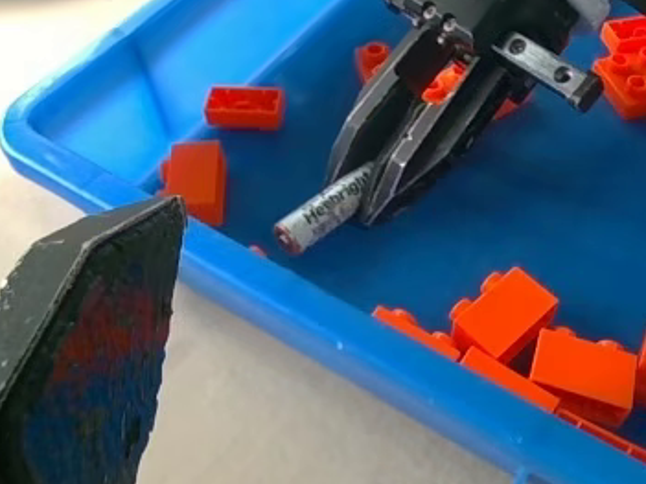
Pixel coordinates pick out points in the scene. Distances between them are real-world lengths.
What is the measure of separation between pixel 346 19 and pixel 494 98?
103 mm

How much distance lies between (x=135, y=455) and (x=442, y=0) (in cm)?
20.0

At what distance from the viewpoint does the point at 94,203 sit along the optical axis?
208mm

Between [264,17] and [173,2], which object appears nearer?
[173,2]

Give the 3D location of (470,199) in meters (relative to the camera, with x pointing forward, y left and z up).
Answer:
(0.263, -0.055, 0.015)

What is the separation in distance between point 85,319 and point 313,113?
23.4cm

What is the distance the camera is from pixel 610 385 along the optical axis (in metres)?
0.205

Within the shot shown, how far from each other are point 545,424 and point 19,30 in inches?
12.35

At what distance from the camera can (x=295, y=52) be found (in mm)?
318

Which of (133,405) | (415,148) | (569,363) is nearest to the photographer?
(133,405)

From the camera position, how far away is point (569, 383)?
0.207m

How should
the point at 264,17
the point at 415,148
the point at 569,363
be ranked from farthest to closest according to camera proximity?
the point at 264,17 → the point at 415,148 → the point at 569,363

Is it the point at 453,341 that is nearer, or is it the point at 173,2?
the point at 453,341

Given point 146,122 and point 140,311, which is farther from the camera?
point 146,122

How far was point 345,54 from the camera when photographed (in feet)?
1.037

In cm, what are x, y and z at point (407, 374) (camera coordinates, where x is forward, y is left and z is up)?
(17.1, -2.0, -3.1)

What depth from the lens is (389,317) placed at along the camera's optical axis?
0.740 ft

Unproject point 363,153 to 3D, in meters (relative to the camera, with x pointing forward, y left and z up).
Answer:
(0.266, -0.015, 0.033)

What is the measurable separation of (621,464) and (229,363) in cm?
13.1

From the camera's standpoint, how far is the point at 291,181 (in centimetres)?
27.6

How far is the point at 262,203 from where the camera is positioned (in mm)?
271

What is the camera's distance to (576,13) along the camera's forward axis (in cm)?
24.3

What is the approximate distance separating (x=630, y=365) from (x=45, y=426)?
0.184m
